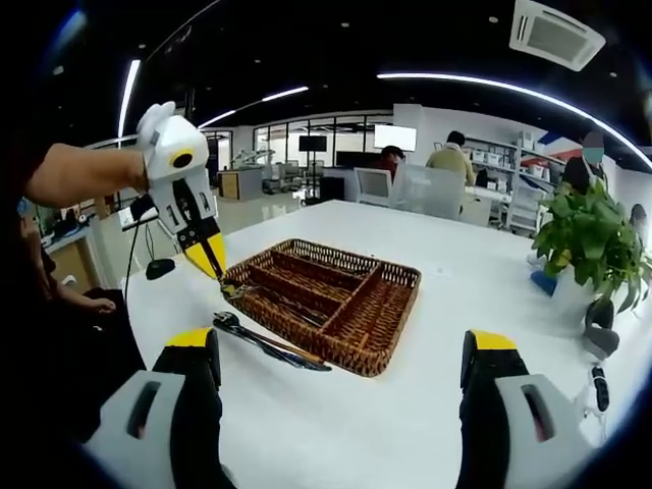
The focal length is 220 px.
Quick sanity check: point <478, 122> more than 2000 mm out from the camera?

Yes

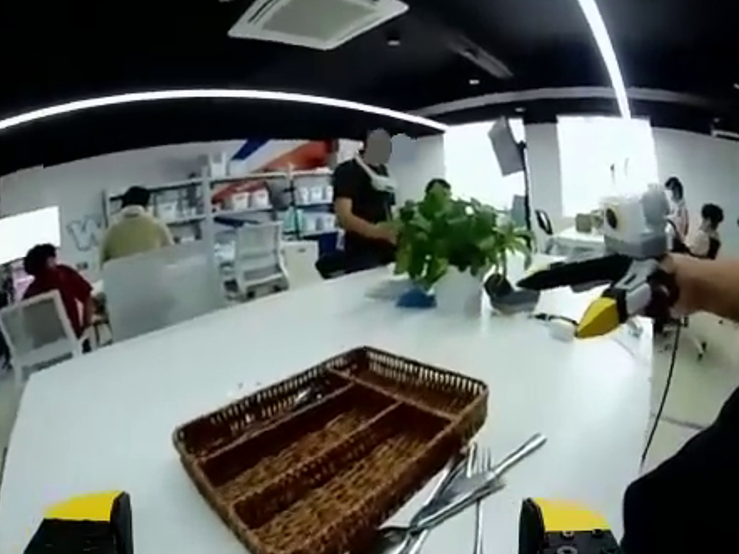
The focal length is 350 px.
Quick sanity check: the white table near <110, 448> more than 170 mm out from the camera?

Yes

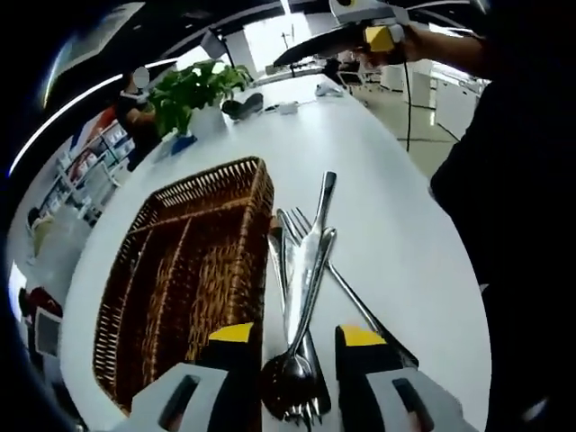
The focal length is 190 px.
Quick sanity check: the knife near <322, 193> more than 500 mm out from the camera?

No

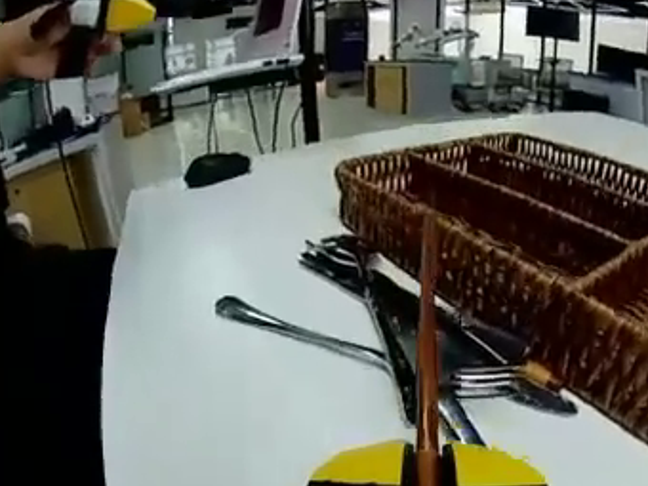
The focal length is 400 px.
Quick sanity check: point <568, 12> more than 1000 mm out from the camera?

Yes

